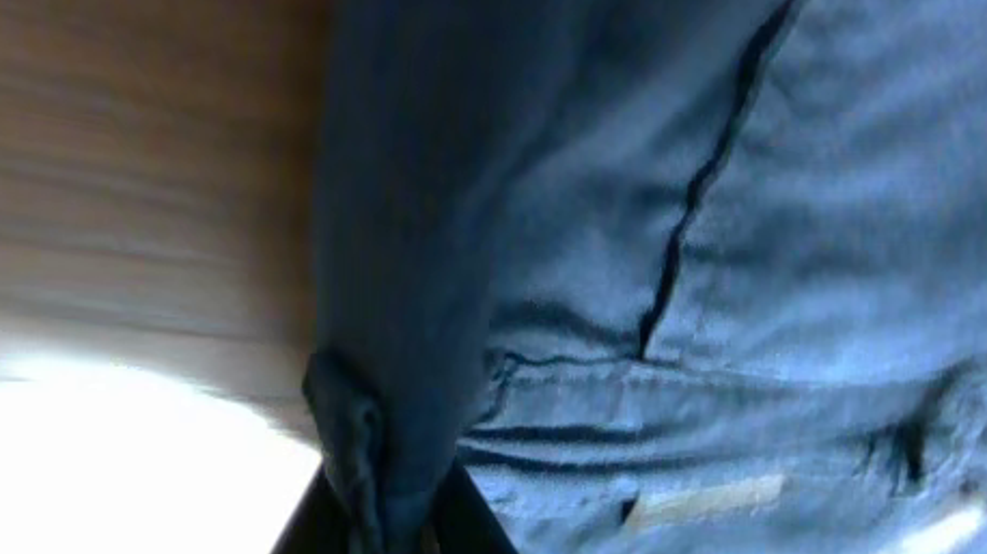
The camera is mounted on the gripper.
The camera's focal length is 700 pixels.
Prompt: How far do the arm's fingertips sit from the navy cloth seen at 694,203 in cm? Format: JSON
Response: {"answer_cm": 5.6}

